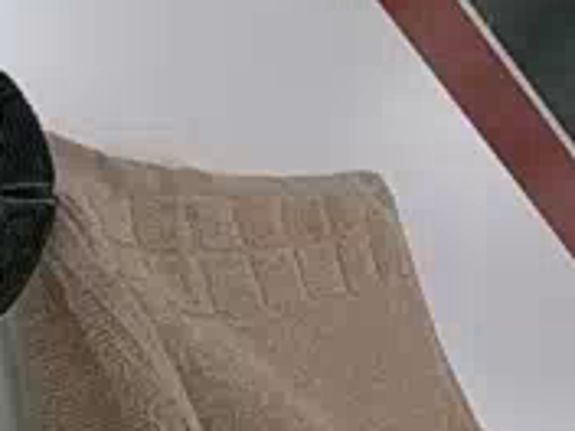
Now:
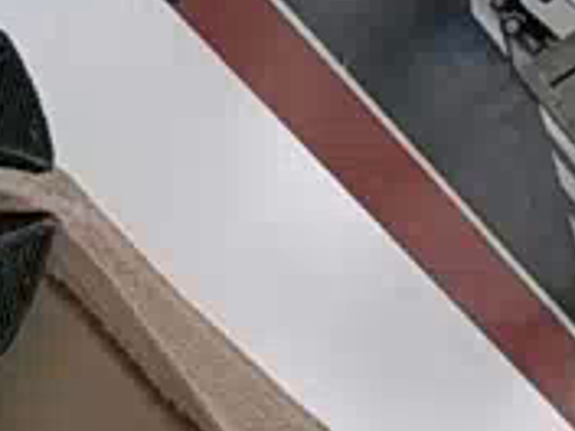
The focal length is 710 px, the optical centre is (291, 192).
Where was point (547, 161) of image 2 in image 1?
out of view
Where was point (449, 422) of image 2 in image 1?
[470, 257]
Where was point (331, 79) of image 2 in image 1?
[473, 38]
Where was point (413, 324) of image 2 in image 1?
[453, 171]
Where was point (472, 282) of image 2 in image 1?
out of view
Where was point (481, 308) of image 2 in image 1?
out of view
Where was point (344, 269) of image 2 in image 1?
[390, 104]
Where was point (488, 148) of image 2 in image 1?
out of view
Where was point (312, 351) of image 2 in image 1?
[339, 151]
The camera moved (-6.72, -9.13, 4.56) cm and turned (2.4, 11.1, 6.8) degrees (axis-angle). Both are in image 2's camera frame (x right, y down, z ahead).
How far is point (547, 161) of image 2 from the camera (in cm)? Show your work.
In image 1: out of view, so can't triangulate
Depth by eye ≈ 525.7 cm
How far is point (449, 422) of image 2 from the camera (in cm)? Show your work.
In image 1: (470, 257)
Lens distortion: small
Without the rotation = (470, 257) rotated by (-2.4, -11.1, -6.8) degrees = (337, 272)
Disparity in y = 272 - 422 = -150 px
Pixels from centre = 272 - 192 = 80 px
Depth = (focal length · move down - pixels from centre · move ahead) / disparity = (710 · (-9.13) - 80 · 4.56) / (-150) = (-6482.3 - 364.8) / (-150) = -6847.1 / (-150) = 45.6 cm
